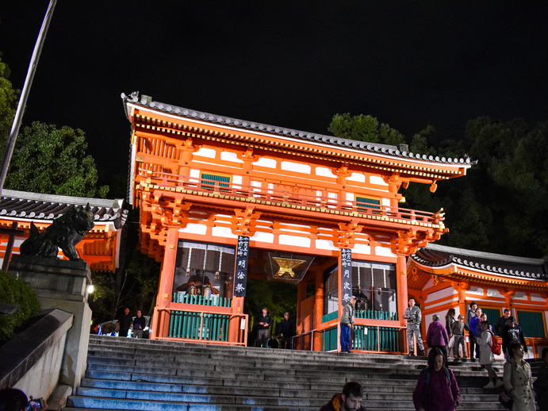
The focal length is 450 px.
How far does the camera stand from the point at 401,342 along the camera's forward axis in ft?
48.9

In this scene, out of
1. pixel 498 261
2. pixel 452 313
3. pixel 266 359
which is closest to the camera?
pixel 266 359

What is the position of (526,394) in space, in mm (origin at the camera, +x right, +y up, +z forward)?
(3625, -2710, 6403)

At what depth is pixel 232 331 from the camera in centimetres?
1383

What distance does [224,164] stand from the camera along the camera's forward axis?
16651 millimetres

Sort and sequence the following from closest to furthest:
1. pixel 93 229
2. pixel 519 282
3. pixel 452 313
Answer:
1. pixel 452 313
2. pixel 93 229
3. pixel 519 282

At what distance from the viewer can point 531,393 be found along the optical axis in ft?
21.2

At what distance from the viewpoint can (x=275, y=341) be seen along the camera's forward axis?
69.4 feet

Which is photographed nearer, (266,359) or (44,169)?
(266,359)

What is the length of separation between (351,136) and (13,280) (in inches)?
1134

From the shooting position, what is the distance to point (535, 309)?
64.5 feet

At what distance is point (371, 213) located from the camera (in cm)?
1590

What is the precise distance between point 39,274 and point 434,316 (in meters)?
9.39

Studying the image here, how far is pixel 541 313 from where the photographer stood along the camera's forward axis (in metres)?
19.7

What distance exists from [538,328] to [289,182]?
503 inches

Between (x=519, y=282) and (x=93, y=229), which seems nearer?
(x=93, y=229)

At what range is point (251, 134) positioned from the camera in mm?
15872

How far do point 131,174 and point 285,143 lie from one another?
7296 millimetres

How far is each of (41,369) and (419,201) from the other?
2914 centimetres

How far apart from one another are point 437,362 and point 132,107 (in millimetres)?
12316

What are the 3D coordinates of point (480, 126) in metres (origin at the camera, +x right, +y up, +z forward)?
(16.38, 6.27, 35.51)

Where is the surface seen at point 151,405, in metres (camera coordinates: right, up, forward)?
(-1.78, -2.91, 6.53)

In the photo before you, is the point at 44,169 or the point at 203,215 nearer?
the point at 203,215
